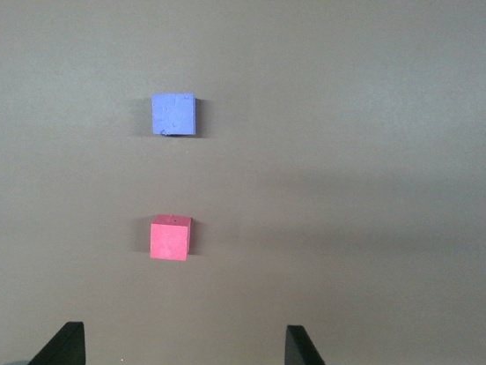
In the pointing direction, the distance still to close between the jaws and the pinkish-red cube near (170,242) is three hundred ninety-two millimetres.
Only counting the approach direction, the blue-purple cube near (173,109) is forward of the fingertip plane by three hundred sixty-one millimetres.
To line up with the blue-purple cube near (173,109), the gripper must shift left.
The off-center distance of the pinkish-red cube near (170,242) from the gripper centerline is fifty millimetres left.
